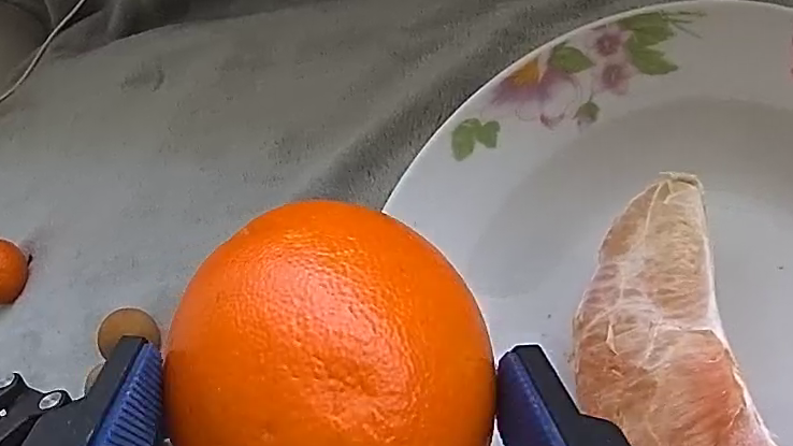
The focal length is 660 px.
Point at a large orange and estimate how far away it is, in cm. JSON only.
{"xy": [327, 367], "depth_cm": 9.8}
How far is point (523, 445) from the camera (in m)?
0.097
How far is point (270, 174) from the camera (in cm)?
26.7
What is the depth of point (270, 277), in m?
0.109
